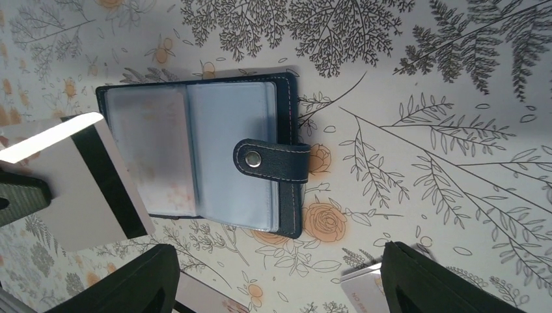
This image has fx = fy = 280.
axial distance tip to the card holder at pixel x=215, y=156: 9.9 cm
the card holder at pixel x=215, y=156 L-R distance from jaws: 4.6 cm to the left
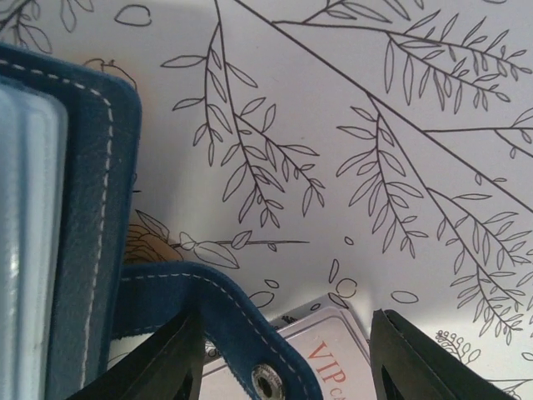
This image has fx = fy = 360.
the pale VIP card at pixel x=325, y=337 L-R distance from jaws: 0.9 cm to the right
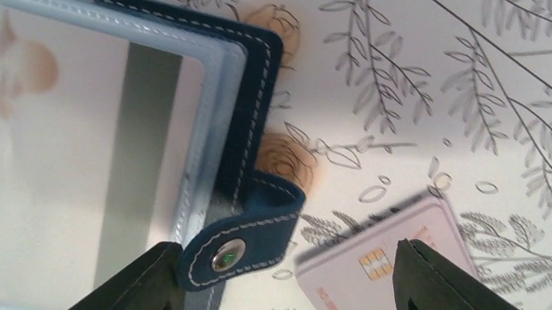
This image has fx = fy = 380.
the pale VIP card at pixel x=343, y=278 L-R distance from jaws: 1.7 cm to the right
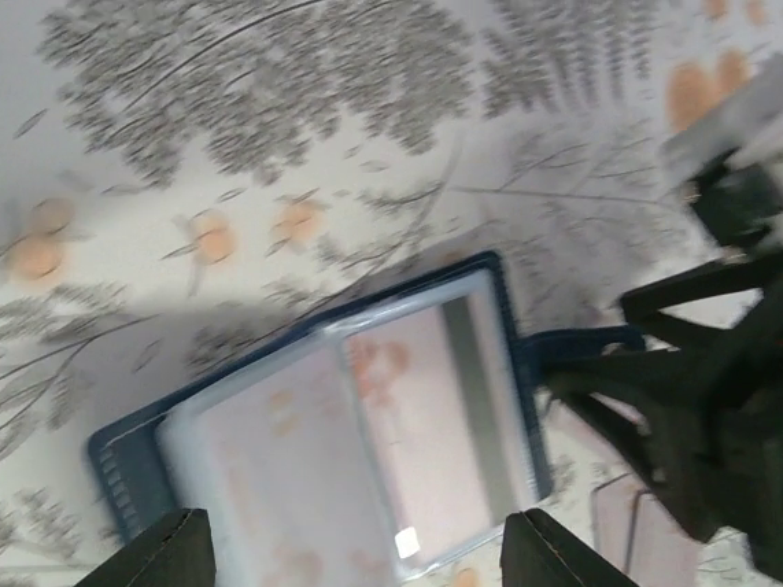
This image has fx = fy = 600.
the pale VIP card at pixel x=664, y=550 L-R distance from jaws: 15.5 cm to the right
